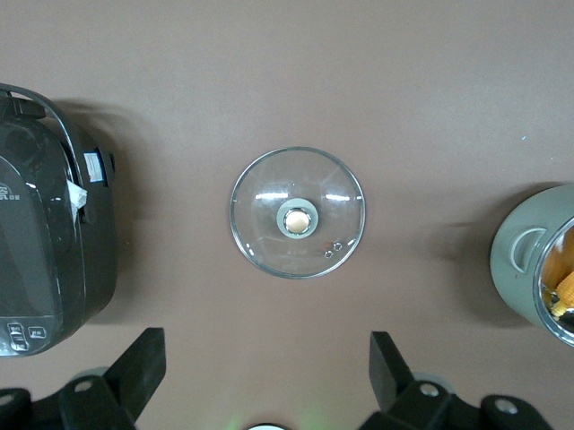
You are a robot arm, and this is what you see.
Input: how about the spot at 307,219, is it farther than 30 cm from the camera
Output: yes
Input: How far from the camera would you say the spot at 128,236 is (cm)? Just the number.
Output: 63.9
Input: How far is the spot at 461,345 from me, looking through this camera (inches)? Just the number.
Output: 26.0
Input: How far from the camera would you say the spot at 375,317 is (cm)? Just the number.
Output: 65.6
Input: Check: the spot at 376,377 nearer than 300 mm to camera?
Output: yes
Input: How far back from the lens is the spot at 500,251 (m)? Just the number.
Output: 0.576
